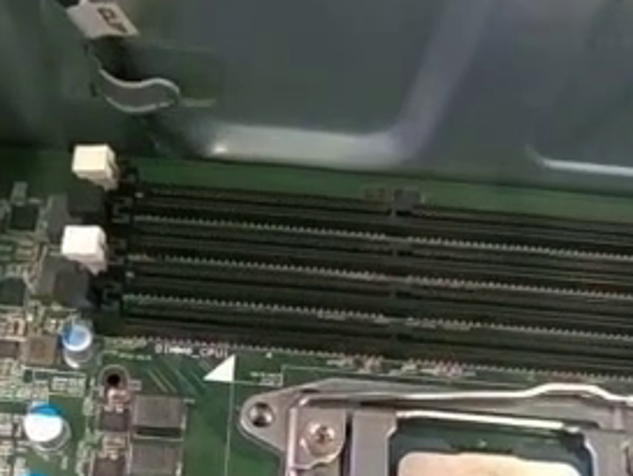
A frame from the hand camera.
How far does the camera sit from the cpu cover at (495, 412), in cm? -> 19.9 cm
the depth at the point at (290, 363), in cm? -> 20.1 cm
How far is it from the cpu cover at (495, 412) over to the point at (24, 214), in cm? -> 11.4 cm
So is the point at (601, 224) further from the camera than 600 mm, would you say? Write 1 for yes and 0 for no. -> 0
